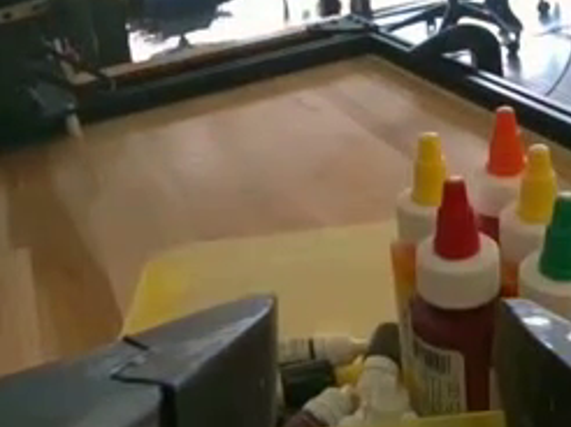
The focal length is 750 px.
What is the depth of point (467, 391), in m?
0.249
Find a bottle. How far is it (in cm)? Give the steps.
Pixel: (458, 258)
Edge pixels: (417, 295), (495, 301)
Span in pixels = sqrt((495 - 417)^2 + (301 - 295)^2) = 78 px
Real span ≈ 2.5 cm
Distance from the camera = focal length * real span / span in pixels = 750 * 2.5 / 78 = 24.0 cm
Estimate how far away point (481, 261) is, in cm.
24.2
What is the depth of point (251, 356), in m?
0.088
